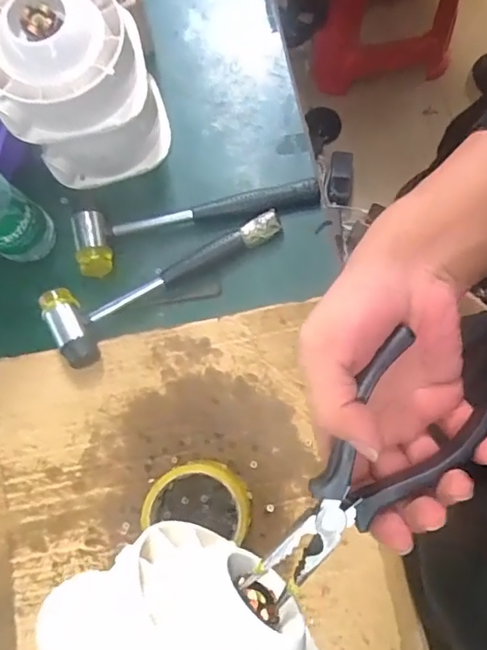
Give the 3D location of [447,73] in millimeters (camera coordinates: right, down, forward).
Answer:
(521, -641, 1297)

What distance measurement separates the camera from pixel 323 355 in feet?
0.755

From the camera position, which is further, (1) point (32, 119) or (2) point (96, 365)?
(2) point (96, 365)

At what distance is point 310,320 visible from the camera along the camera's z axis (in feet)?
0.773

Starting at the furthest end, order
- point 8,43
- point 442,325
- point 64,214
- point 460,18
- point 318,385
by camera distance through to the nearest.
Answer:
point 460,18 > point 64,214 > point 8,43 > point 442,325 > point 318,385

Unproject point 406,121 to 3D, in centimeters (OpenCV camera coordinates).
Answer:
(45.0, -56.0, 141.1)

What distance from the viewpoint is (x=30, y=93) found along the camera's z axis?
1.537ft

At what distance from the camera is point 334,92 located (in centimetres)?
134.1

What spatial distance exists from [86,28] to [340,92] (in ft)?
3.346

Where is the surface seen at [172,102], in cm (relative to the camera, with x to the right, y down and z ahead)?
(-7.9, -25.3, 60.7)

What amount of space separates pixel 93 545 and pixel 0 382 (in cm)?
18.3

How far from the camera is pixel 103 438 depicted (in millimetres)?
525

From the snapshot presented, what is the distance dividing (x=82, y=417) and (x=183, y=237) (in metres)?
0.211

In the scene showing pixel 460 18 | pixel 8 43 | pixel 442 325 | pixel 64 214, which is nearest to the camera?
pixel 442 325

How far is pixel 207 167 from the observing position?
0.597 metres

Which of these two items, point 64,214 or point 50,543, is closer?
point 50,543

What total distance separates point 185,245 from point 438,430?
0.362 m

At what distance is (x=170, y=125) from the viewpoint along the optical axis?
1.977 feet

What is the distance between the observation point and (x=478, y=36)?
1458mm

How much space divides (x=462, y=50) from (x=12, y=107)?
145.0 centimetres

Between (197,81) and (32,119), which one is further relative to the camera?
(197,81)

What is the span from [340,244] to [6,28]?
903 millimetres

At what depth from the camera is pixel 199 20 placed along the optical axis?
614mm
